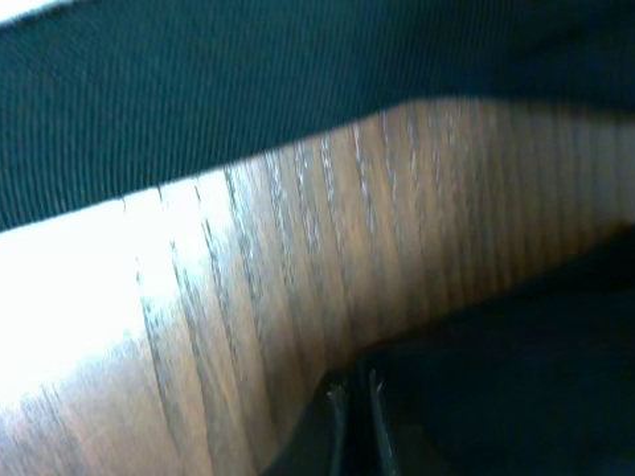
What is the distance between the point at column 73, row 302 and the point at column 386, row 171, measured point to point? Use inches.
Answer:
2.7
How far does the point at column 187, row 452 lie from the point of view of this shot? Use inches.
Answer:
3.9
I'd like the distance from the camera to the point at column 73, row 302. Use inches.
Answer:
3.6
